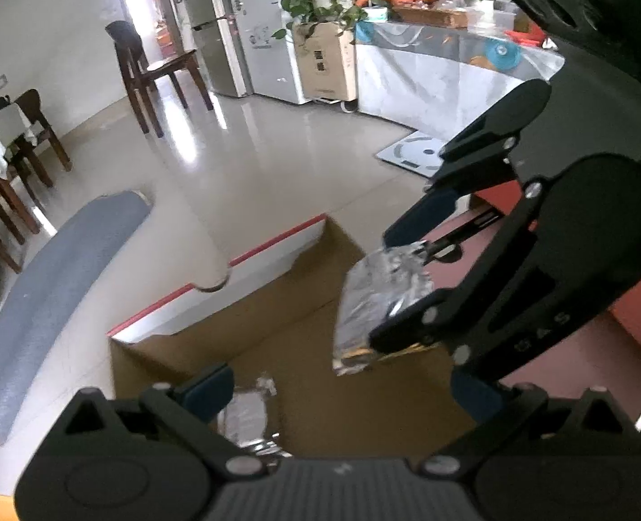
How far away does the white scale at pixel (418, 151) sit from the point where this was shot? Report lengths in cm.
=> 103.6
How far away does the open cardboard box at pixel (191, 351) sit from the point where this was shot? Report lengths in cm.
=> 30.4
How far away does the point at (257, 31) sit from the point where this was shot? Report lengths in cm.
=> 140.1
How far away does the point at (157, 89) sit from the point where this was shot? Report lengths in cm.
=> 287.2
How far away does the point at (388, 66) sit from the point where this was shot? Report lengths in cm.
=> 107.9
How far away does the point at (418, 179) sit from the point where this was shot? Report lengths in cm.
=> 94.8
